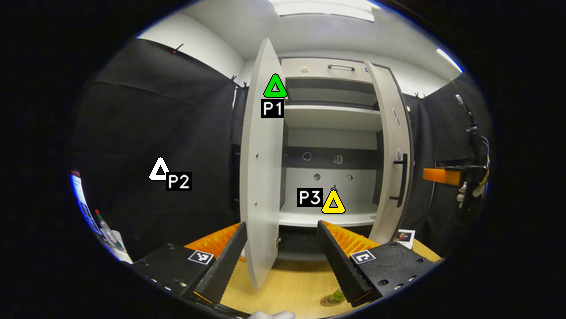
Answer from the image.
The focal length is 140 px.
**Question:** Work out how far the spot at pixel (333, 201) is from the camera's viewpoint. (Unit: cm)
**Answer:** 67.1 cm

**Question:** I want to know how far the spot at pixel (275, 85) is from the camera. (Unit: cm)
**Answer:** 33.5 cm

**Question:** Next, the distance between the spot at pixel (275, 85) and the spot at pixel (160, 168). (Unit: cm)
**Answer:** 73.4 cm

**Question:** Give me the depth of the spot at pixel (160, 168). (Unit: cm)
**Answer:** 55.6 cm

